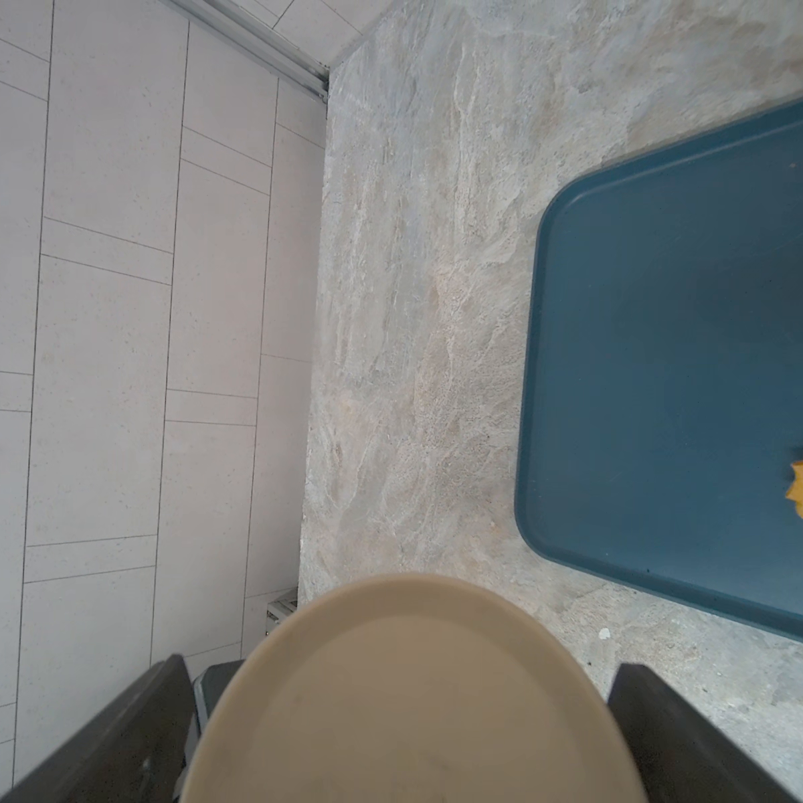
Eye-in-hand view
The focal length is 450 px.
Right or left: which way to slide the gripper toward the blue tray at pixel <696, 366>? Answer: Right.
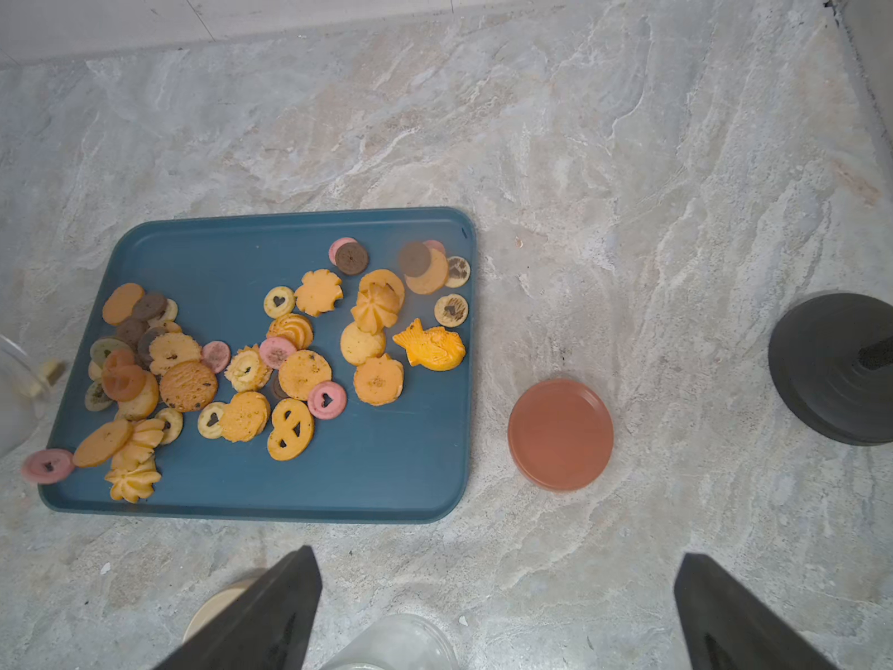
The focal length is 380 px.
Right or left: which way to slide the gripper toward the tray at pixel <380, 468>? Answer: Left.
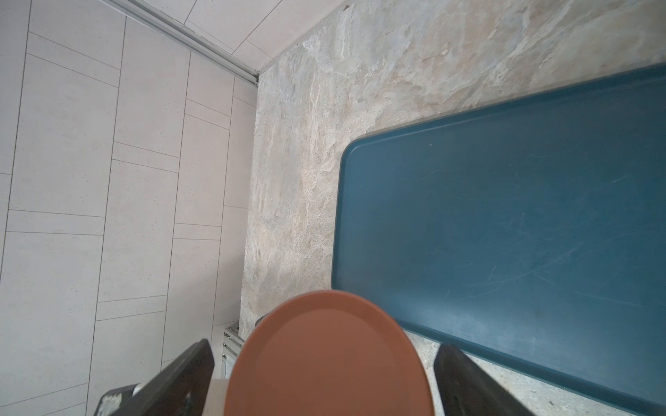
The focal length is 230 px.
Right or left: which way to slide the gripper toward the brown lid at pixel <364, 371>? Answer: Right.
